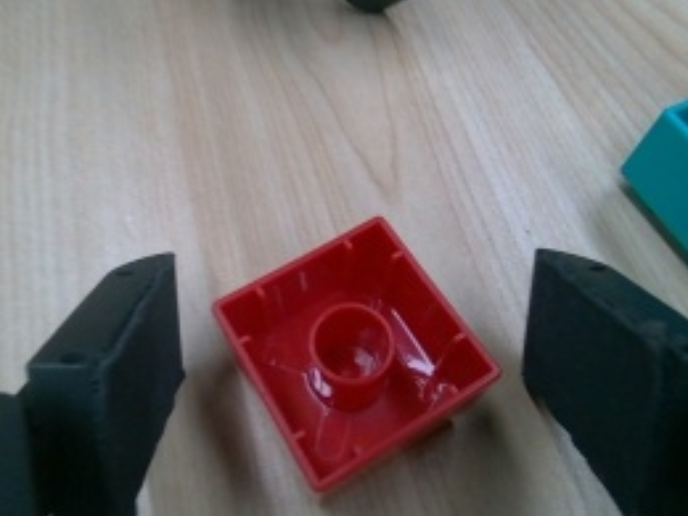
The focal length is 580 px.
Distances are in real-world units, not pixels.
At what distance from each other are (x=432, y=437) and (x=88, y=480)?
0.06 metres

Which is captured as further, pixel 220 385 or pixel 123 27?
pixel 123 27

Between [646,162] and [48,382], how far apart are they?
113 mm

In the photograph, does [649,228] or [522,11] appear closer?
[649,228]

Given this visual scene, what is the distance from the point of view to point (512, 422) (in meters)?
0.10

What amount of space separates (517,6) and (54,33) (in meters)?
0.12

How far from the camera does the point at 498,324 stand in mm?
113

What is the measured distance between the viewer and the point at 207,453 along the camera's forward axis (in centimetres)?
9.9

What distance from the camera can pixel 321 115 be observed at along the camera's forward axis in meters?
0.14

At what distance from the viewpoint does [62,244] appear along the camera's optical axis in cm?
11.7

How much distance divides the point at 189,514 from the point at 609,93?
13.0 cm

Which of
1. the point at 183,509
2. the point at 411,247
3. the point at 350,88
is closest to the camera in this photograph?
the point at 183,509

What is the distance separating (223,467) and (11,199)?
75 mm

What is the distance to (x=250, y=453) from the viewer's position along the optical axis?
0.10 meters

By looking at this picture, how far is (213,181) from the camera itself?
12.5 centimetres

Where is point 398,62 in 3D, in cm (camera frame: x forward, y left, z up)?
(14.4, -1.3, 4.9)

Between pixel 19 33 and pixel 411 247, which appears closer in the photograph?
pixel 411 247

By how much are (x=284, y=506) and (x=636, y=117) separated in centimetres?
11.6

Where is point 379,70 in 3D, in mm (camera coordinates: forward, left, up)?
(143, -9, 47)

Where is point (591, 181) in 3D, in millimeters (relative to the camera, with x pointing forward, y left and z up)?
(129, -54, 17)

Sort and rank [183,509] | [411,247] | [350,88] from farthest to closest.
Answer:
[350,88]
[411,247]
[183,509]

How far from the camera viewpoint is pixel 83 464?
6.1cm

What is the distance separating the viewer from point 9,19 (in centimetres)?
14.7
